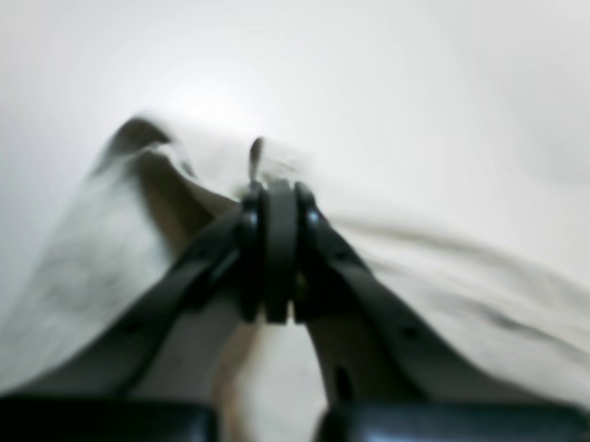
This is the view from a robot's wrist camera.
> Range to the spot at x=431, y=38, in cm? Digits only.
27.7
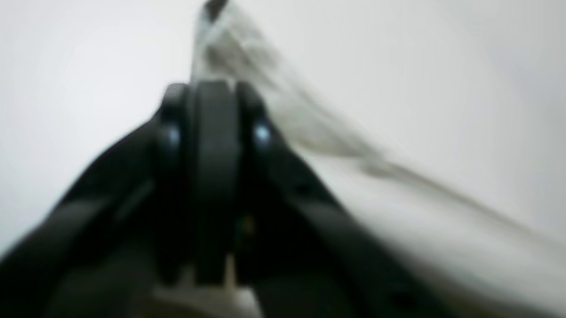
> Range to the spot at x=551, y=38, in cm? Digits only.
29.7
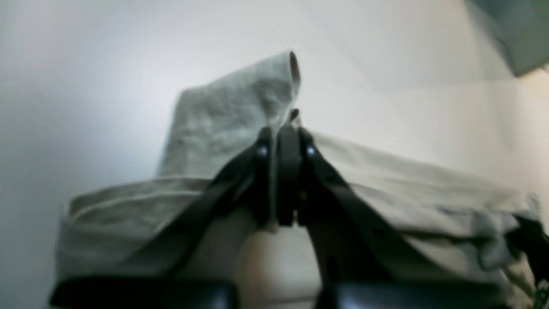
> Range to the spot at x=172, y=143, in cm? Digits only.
17.1
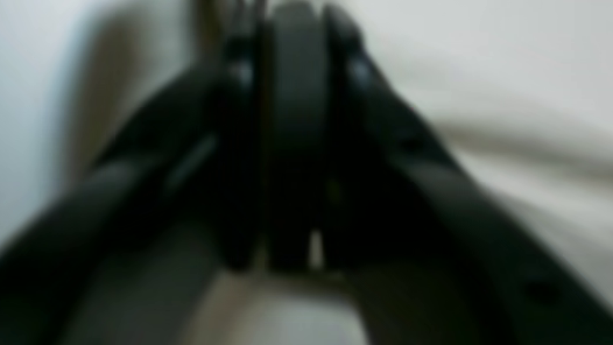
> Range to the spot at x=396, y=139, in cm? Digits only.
9.2
